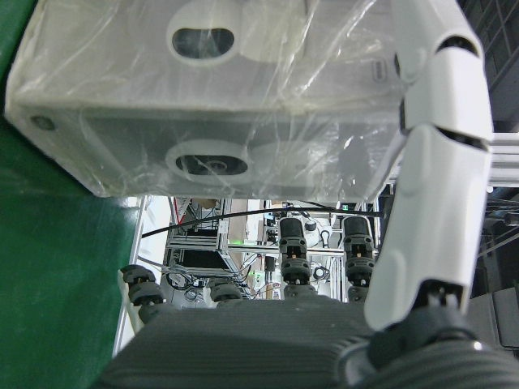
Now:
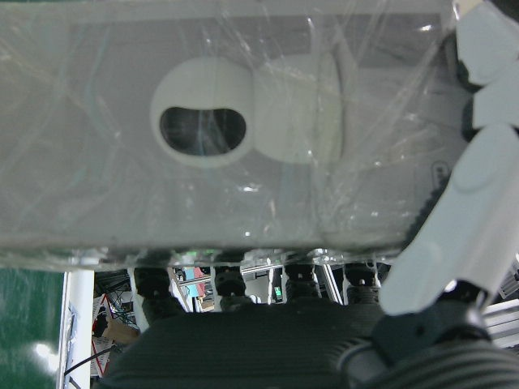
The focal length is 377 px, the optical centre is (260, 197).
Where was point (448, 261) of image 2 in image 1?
moved
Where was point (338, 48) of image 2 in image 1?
out of view
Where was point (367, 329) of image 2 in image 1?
on the gripper
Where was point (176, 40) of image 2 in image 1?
out of view
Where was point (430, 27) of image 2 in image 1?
out of view
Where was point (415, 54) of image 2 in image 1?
out of view
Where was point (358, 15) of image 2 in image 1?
out of view
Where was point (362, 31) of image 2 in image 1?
out of view
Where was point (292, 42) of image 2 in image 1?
out of view
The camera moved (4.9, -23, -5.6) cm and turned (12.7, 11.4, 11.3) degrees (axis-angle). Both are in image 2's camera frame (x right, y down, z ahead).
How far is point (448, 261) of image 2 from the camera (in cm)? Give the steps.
Same point in image 1: it moved, so can't triangulate
Estimated depth ~ 8.5 cm
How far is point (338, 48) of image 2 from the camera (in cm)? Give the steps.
Same point in image 1: out of view, so can't triangulate
Estimated depth ~ 10.7 cm
